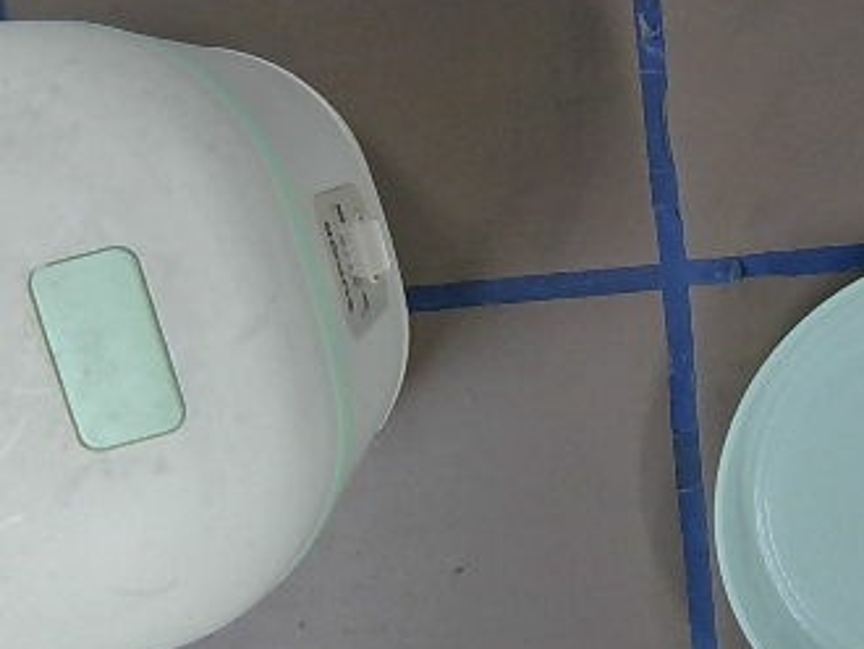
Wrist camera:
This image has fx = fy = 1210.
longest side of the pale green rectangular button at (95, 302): 0.045 m
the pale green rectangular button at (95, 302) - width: 0.026 m
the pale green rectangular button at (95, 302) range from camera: 0.278 m
